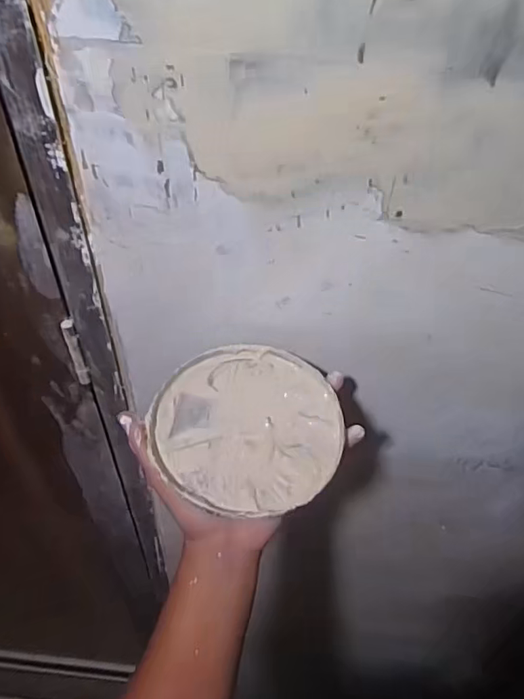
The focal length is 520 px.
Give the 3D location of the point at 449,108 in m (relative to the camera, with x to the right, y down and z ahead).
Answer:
(0.115, -0.148, 0.318)

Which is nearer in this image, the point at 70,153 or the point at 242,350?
the point at 70,153

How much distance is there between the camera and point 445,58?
0.299 metres

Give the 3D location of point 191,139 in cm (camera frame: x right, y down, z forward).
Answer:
(-4.7, -14.1, 34.9)

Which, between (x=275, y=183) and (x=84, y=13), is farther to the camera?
(x=275, y=183)

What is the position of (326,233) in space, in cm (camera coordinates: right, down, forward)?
(4.8, -8.7, 38.7)

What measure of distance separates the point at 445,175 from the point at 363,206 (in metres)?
0.058

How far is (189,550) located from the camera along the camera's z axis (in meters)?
0.390

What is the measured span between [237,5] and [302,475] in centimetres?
30.9

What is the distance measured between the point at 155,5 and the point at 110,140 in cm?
8.9

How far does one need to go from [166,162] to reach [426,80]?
0.175 m

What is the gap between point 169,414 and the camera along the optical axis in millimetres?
423

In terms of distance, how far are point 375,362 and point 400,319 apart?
0.056 metres

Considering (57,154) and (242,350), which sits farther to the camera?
(242,350)

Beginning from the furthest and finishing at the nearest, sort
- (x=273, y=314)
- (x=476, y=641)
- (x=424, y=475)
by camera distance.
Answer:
(x=476, y=641) > (x=424, y=475) > (x=273, y=314)

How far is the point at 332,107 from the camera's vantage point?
12.75 inches

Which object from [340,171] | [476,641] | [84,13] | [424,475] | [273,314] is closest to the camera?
[84,13]

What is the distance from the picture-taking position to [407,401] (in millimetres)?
515

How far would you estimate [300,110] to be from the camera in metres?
0.328

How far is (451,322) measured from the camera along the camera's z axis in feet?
1.422

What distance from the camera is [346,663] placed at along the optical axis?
0.950 meters

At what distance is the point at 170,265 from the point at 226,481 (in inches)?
7.04

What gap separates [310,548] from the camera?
981 millimetres
